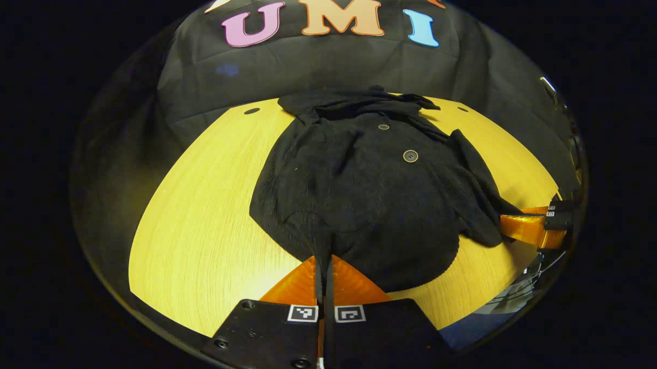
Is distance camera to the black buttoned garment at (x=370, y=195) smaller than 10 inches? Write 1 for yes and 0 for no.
1
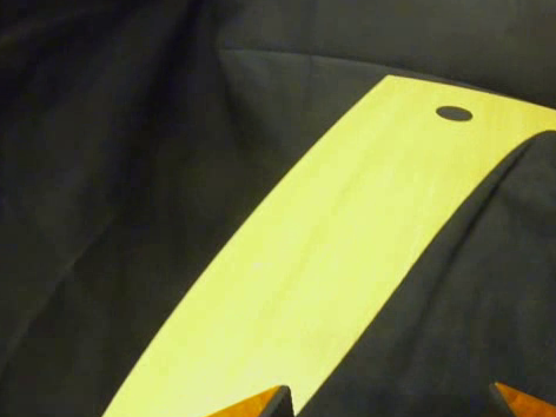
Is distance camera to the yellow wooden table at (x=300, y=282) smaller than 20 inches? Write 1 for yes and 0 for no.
1
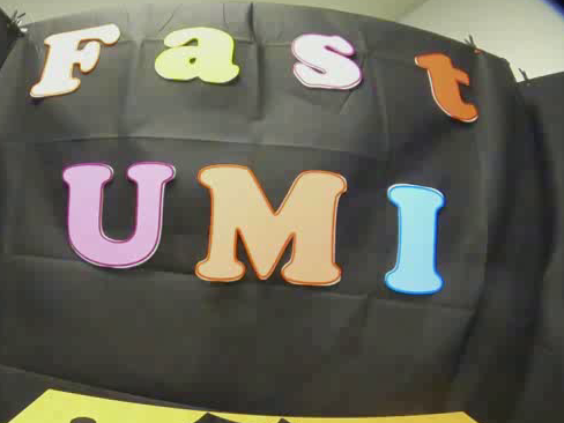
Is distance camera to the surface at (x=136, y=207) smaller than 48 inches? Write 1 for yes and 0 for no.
1
